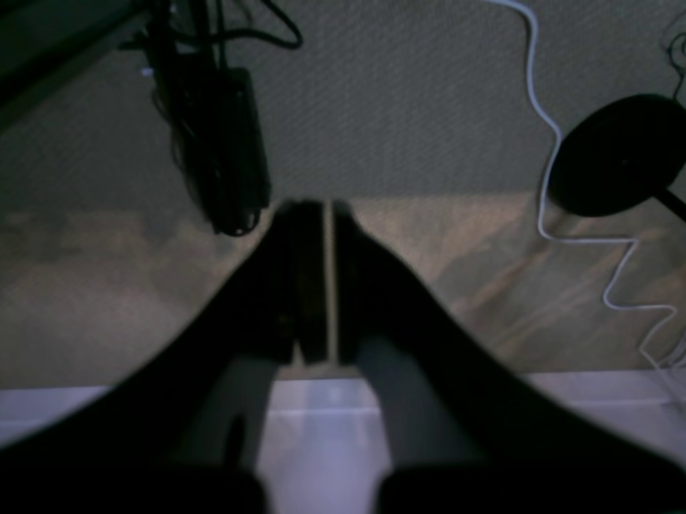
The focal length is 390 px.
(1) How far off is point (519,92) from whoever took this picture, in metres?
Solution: 0.216 metres
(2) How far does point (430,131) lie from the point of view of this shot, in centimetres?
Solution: 22.4 centimetres
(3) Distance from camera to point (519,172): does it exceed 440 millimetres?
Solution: No
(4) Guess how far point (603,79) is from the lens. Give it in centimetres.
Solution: 21.6 centimetres
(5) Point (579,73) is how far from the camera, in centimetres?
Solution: 21.3 centimetres
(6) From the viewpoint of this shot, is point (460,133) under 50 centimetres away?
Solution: Yes
